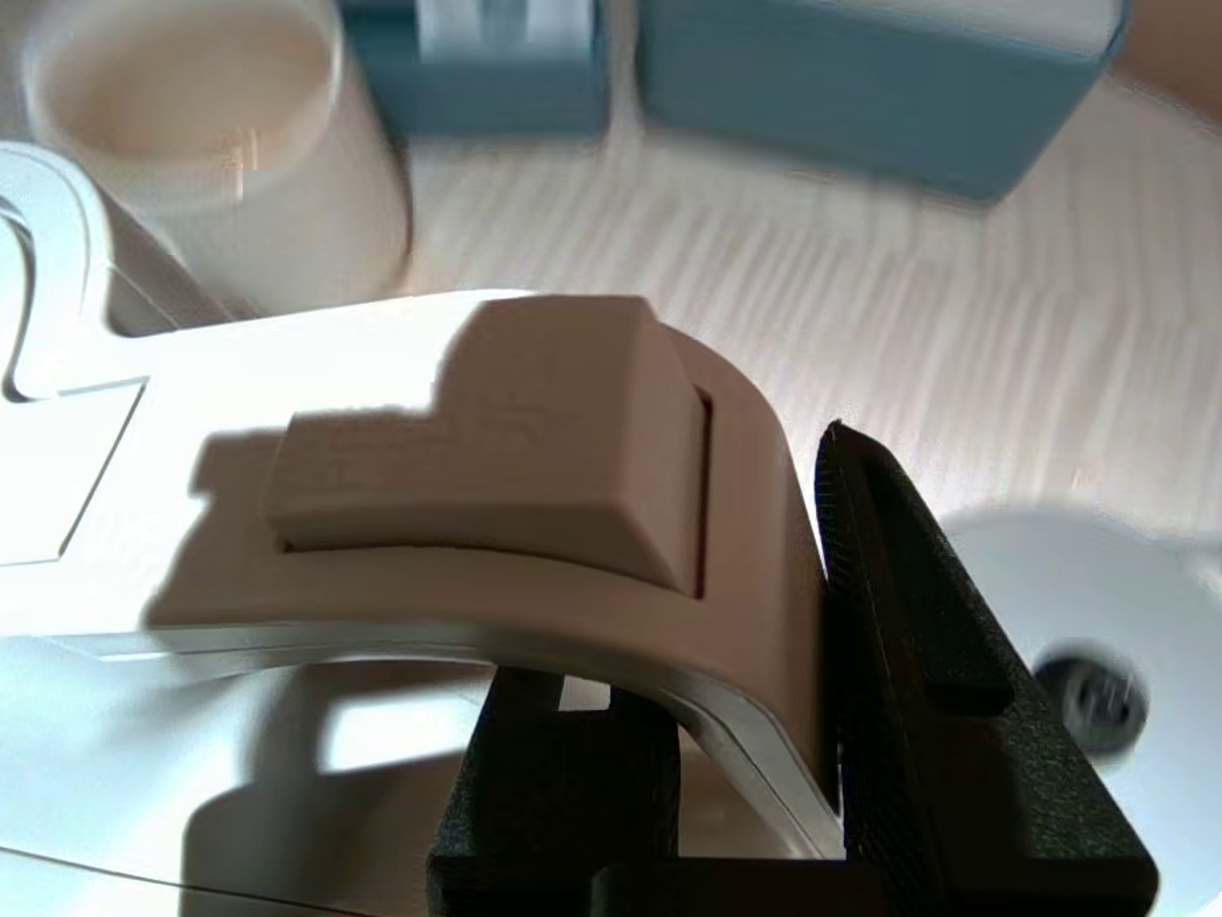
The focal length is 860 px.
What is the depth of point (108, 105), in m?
0.280
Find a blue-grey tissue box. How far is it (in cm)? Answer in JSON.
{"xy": [888, 61], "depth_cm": 29.6}
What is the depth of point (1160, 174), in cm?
36.7
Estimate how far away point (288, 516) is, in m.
0.070
